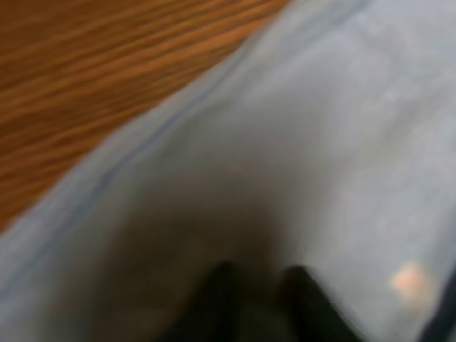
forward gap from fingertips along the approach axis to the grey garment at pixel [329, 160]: 0.9 in
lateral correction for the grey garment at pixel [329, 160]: right
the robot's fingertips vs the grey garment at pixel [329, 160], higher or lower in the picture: lower
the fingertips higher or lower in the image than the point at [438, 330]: higher
